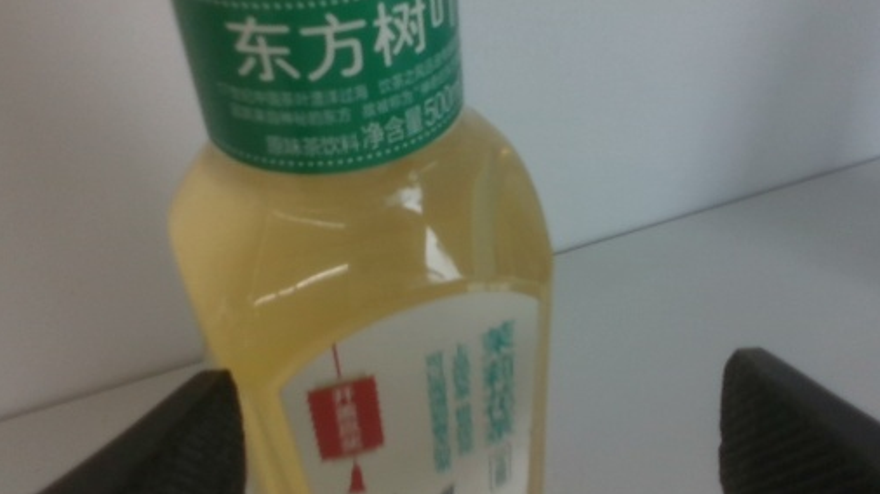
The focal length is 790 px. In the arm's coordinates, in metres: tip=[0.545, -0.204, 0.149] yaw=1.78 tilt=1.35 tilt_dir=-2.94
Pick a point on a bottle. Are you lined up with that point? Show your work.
Bottle: at (362, 270)
Spot straight below the gripper: below the picture
Error right in the picture ≈ -0.037 m
Error up in the picture ≈ 0.121 m
Picture right, in the arm's axes = (cos(yaw), sin(yaw)) = (cos(1.78), sin(1.78)) = (-0.208, 0.978)
Picture up, in the arm's axes = (-sin(yaw), cos(yaw)) = (-0.978, -0.208)
Move = error right × picture right + error up × picture up = -0.037 × (-0.208, 0.978) + 0.121 × (-0.978, -0.208) = (-0.111, -0.061) m
New position = tip + move = (0.545, -0.204) + (-0.111, -0.061) = (0.434, -0.265) m
Distance to move = √((-0.111)² + (-0.061)²) = 0.127 m
Lined up (within 0.02 m)? 0.127 ≥ 0.02, so no
